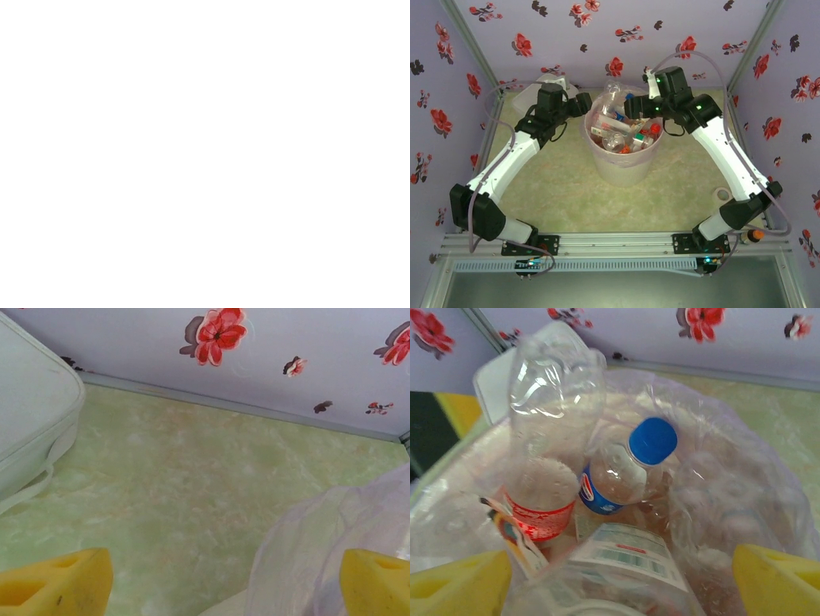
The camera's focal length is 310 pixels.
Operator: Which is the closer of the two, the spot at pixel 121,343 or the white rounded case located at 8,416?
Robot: The white rounded case located at 8,416.
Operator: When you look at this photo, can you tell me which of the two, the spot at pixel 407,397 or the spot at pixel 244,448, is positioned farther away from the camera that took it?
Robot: The spot at pixel 407,397.
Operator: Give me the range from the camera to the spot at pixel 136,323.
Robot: About 42.7 cm.
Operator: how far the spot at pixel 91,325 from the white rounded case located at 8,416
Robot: About 19.3 cm.
